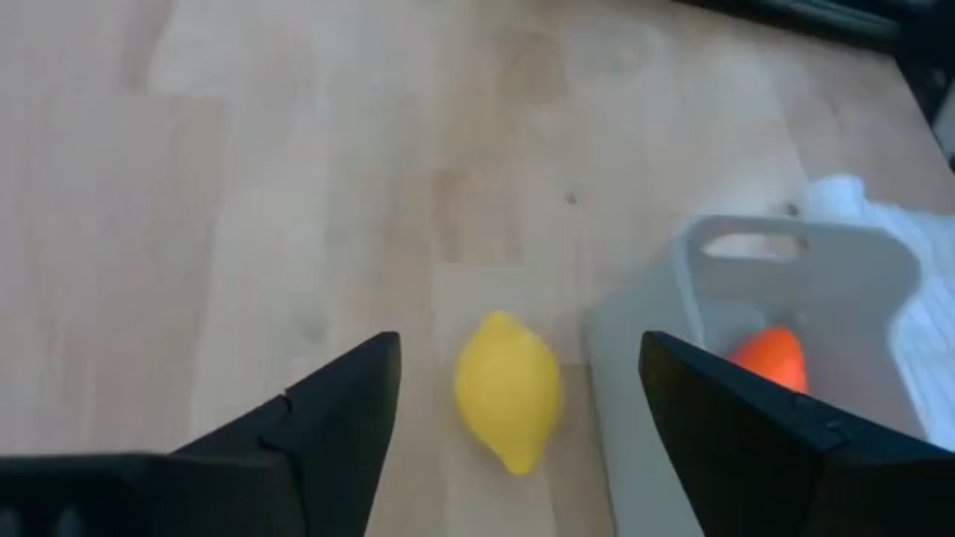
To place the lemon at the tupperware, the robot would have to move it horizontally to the right in the image.
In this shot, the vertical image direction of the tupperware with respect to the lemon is up.
